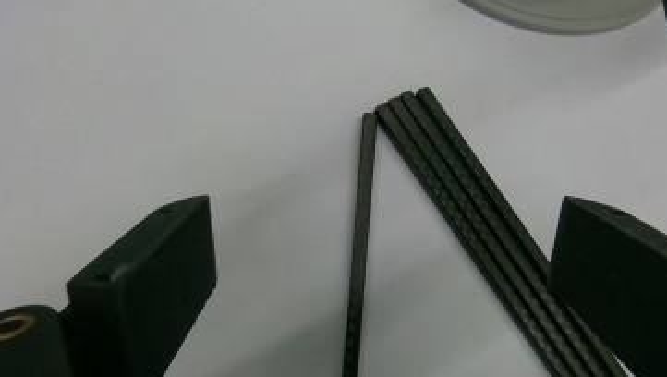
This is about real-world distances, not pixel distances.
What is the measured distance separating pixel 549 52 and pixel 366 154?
4.17 inches

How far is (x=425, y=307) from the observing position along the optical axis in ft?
0.493

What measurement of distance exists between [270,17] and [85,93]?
0.087 meters

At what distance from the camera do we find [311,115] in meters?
0.173

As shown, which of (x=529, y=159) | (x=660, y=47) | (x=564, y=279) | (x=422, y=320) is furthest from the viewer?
(x=660, y=47)

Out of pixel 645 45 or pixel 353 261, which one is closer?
pixel 353 261

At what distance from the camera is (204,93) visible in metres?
0.176

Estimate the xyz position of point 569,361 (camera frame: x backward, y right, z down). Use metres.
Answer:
(-0.142, 0.086, 0.063)

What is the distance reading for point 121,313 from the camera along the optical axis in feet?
0.203

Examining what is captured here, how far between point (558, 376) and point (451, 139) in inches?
3.83

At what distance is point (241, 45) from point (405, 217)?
10.7 centimetres

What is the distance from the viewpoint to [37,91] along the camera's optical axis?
174mm

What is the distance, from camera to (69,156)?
165 mm

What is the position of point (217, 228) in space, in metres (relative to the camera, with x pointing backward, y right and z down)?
(-0.157, -0.045, 0.015)

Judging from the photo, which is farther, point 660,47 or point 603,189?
point 660,47

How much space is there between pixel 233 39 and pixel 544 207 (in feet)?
0.508

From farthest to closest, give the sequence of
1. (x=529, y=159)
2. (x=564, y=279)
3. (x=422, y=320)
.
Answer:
1. (x=529, y=159)
2. (x=422, y=320)
3. (x=564, y=279)

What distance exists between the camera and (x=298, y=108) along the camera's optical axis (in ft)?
0.572

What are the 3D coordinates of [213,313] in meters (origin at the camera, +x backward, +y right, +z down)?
(-0.148, -0.044, 0.046)

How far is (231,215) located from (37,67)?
111 millimetres

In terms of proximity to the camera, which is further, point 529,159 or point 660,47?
point 660,47

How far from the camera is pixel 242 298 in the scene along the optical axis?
150mm

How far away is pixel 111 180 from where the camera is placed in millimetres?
163
